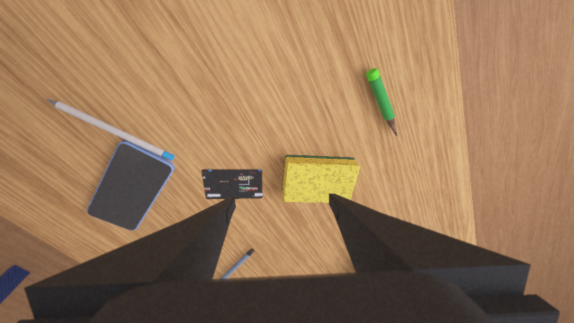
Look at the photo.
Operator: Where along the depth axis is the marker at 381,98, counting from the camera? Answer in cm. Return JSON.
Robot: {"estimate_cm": 27.8}
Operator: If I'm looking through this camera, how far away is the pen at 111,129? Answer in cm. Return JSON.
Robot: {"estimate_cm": 27.6}
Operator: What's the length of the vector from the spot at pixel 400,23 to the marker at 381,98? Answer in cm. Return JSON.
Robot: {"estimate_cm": 7.9}
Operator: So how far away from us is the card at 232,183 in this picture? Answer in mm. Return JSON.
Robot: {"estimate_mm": 338}
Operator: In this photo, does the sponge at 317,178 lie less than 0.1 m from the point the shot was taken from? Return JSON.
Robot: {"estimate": false}
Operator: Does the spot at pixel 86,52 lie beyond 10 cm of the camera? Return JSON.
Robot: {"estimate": true}
